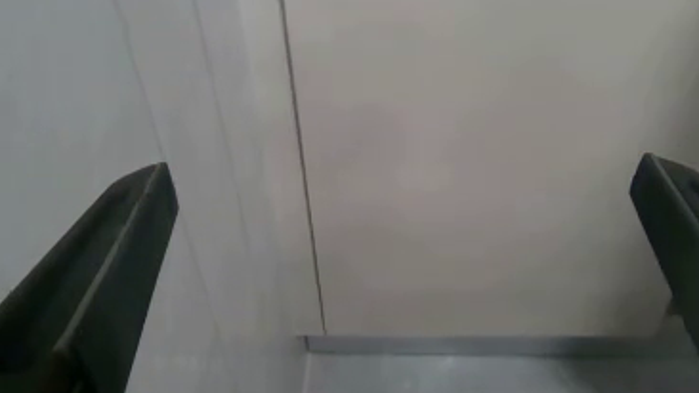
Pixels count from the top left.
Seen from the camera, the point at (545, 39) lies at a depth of 48.7 cm.
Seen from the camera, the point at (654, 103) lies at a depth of 52.0 cm.
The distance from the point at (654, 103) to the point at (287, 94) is 31.1 cm.
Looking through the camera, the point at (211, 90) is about 40.6 cm away.
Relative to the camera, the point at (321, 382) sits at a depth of 77.1 cm.
